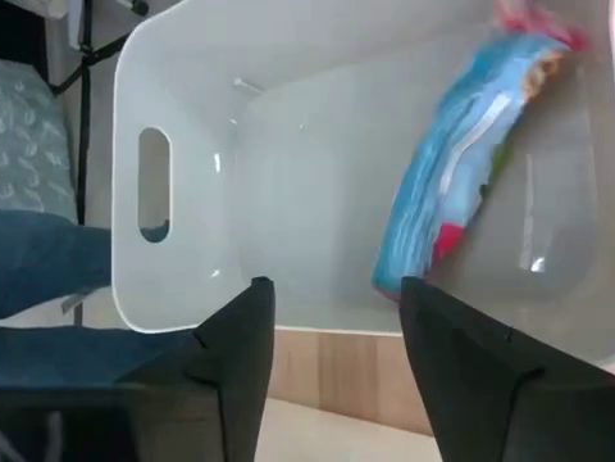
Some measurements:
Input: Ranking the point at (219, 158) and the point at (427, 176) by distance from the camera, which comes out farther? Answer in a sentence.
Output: In terms of distance to the camera, between the point at (219, 158) and the point at (427, 176) the larger belongs to the point at (219, 158).
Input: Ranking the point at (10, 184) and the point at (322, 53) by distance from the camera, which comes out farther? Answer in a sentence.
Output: In terms of distance to the camera, between the point at (10, 184) and the point at (322, 53) the larger belongs to the point at (10, 184).
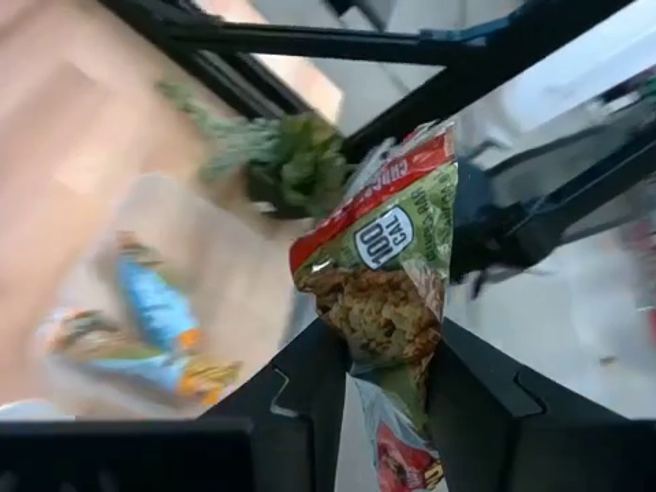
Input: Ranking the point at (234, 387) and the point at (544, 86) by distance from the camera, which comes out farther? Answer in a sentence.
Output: In terms of distance to the camera, between the point at (234, 387) and the point at (544, 86) the larger belongs to the point at (544, 86).
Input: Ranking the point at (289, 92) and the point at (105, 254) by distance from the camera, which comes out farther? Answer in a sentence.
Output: In terms of distance to the camera, between the point at (289, 92) and the point at (105, 254) the larger belongs to the point at (289, 92).
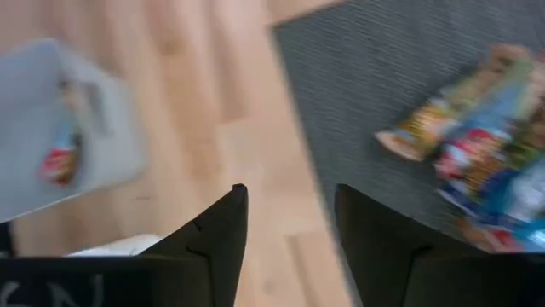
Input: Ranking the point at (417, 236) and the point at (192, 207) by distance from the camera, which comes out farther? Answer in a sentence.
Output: In terms of distance to the camera, between the point at (417, 236) and the point at (192, 207) the larger belongs to the point at (192, 207).
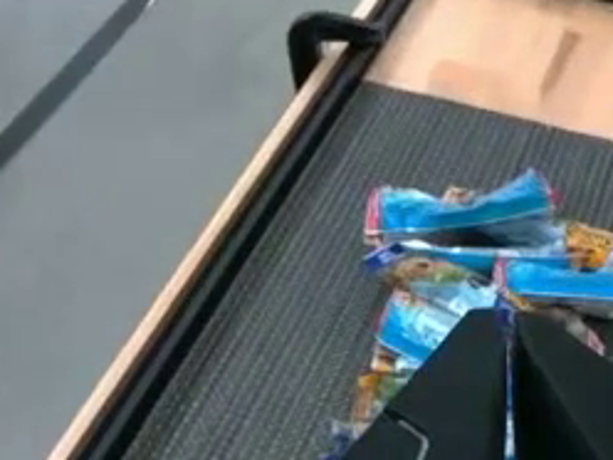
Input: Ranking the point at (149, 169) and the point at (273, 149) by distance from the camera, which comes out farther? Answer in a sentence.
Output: In terms of distance to the camera, between the point at (149, 169) and the point at (273, 149) the larger belongs to the point at (149, 169).
